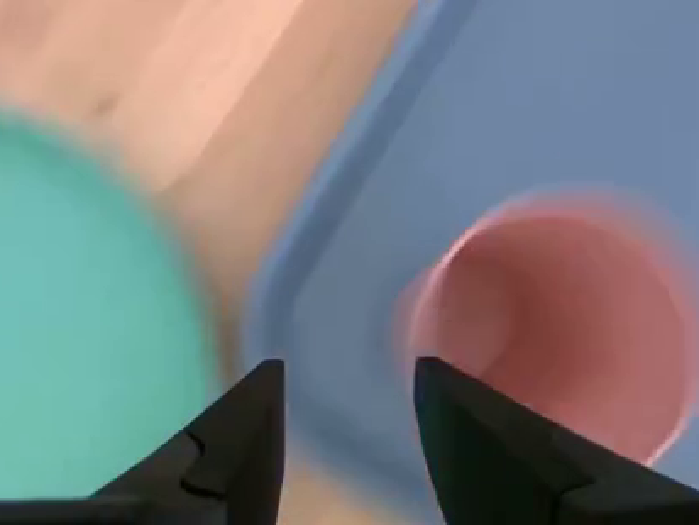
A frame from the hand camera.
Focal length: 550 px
Operator: Camera-to-pixel column 469, row 170 range?
A. 18 inches
B. 10 inches
C. 57 inches
D. 32 inches
Robot: B. 10 inches
Operator: Tell me the distance between the camera and pixel column 373, row 415.
A. 19 inches
B. 10 inches
Robot: B. 10 inches
Operator: Any idea how far pixel column 293, row 134 is from pixel column 552, row 16?
A. 3 inches
B. 5 inches
Robot: B. 5 inches
